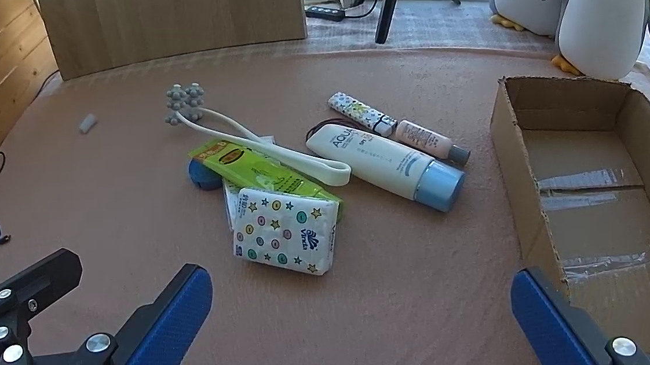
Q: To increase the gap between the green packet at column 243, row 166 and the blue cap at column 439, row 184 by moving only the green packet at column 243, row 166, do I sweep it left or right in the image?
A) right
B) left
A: B
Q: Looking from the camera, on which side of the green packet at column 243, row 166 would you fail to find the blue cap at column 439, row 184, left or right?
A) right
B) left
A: B
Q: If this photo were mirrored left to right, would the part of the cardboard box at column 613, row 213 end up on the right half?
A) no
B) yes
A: A
